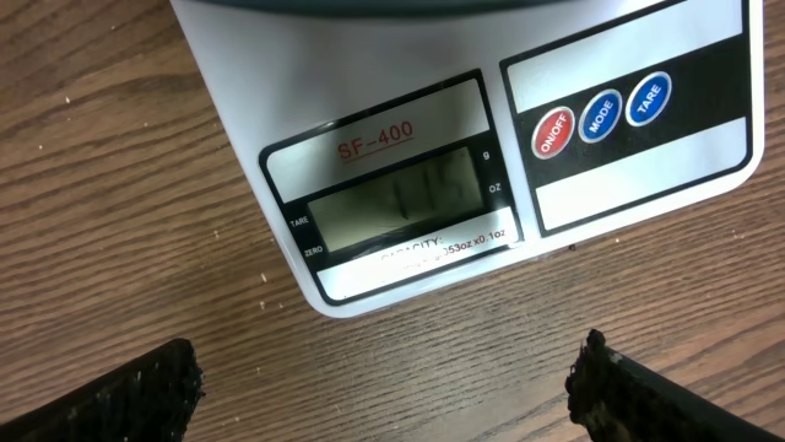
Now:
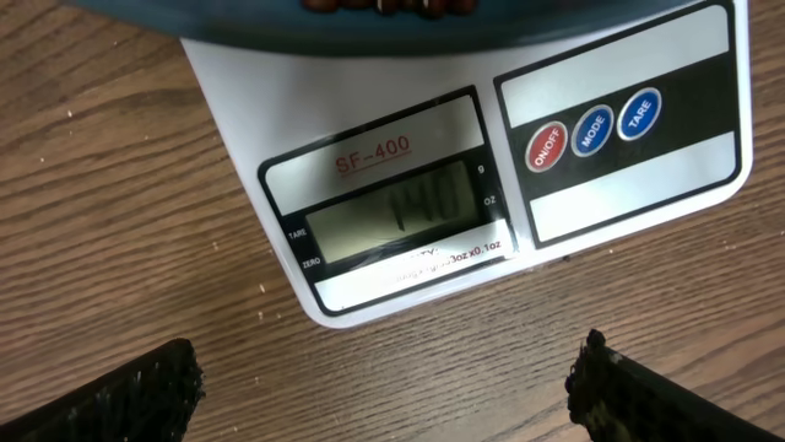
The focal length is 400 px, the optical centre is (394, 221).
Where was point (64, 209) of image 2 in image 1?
[63, 197]
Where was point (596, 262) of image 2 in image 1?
[602, 251]
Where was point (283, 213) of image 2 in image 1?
[285, 200]
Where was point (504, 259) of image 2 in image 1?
[508, 248]
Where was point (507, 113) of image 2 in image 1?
[513, 98]
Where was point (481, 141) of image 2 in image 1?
[486, 127]
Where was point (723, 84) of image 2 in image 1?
[732, 68]
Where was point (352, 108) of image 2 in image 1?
[355, 93]
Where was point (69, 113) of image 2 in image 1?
[67, 99]
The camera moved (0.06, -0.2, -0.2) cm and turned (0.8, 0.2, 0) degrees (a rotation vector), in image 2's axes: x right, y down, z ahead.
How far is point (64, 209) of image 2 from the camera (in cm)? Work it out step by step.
Same point in image 1: (63, 197)
Lens distortion: small
Without the rotation = (63, 197) rotated by (-0.8, -0.2, 0) degrees = (61, 203)
Disparity in y = 203 - 209 = -6 px, too small to triangulate
Estimated depth ~ 14.1 cm
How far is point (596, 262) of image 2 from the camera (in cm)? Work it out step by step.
Same point in image 1: (602, 251)
Lens distortion: small
Without the rotation = (602, 251) rotated by (-0.8, -0.2, 0) degrees = (600, 257)
Disparity in y = 257 - 262 = -5 px, too small to triangulate
Estimated depth ~ 14.7 cm
